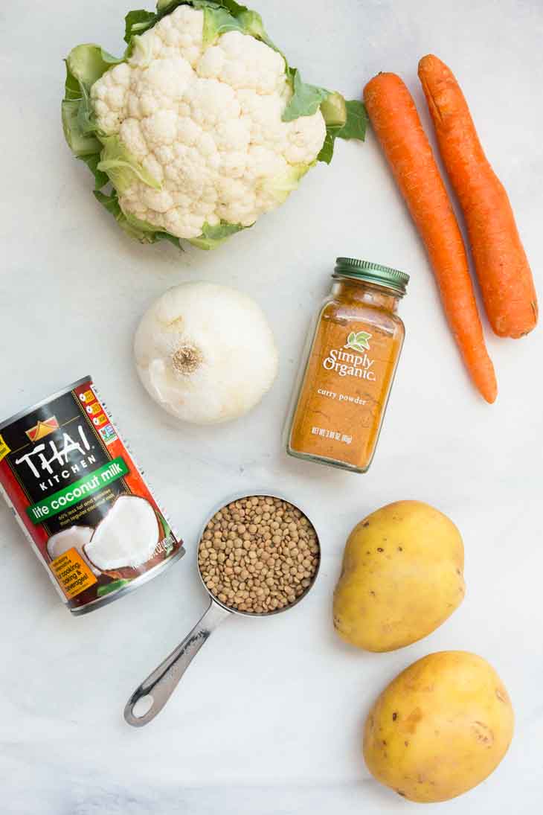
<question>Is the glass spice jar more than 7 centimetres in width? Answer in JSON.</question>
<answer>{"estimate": false}</answer>
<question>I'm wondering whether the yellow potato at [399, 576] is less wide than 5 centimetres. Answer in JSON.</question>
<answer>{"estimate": false}</answer>
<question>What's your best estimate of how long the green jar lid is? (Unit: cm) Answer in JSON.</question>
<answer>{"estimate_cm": 4.0}</answer>
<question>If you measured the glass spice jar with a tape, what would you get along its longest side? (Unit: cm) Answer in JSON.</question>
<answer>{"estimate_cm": 11.1}</answer>
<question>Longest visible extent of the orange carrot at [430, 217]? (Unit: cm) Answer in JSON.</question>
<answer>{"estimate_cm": 19.7}</answer>
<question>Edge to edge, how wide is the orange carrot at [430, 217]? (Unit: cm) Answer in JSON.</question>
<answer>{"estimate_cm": 2.2}</answer>
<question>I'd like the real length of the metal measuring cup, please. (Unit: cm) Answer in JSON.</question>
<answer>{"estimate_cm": 15.5}</answer>
